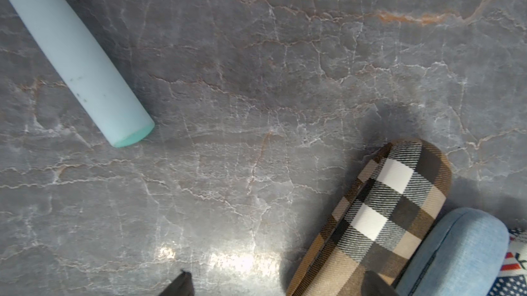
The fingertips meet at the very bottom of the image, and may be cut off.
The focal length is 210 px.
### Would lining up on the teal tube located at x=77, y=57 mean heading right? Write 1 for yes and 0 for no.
0

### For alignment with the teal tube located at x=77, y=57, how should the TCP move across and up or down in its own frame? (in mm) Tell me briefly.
Move 96 mm to the left and 84 mm up.

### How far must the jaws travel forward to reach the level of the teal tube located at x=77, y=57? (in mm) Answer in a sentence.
Depth-wise, along the approach, the teal tube located at x=77, y=57 lies in front of the fingers by 53 mm.

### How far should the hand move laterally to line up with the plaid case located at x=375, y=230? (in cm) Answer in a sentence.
Seen from the wrist camera, the plaid case located at x=375, y=230 is offset from the fingertips by 7 cm to the right.

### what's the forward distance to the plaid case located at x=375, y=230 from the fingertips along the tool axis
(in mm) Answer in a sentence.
Counting only the direction the gripper points, the plaid case located at x=375, y=230 is ahead of the jaw tips by 41 mm.

